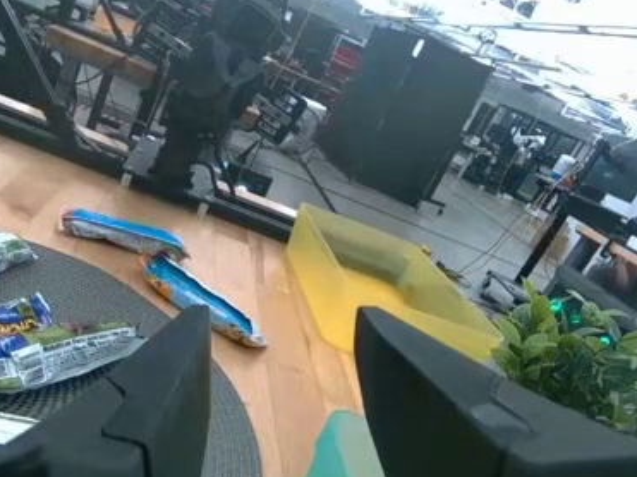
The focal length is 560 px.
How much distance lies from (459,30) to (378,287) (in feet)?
16.05

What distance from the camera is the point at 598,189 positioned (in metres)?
3.77

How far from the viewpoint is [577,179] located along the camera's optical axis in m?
3.83

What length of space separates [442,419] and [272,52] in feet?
1.84

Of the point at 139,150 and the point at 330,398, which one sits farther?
the point at 139,150

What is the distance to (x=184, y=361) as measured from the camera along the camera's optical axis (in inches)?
3.01

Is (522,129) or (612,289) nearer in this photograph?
(612,289)

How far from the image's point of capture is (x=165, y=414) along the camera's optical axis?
2.44 inches

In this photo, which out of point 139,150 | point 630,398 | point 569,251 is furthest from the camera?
point 569,251

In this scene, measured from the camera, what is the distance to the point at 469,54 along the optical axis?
16.957 ft

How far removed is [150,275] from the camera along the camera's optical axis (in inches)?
19.50

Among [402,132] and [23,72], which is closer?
[23,72]

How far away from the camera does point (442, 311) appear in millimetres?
696

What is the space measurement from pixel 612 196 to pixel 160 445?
13.305 ft

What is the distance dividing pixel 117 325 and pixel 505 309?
13.024ft

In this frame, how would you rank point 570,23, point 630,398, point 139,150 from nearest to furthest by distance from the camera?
point 630,398
point 139,150
point 570,23

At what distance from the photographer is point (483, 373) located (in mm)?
79

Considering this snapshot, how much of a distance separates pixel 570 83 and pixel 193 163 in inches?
196.95

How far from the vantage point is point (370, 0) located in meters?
5.12

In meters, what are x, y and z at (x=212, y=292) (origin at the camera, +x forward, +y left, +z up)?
(0.507, 0.100, -0.050)

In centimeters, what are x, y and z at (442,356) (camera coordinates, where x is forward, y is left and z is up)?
(8.5, -1.8, -1.7)

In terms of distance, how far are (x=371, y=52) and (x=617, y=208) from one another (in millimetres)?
2566

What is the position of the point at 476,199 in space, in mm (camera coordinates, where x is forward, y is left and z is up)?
(5402, -1423, 356)
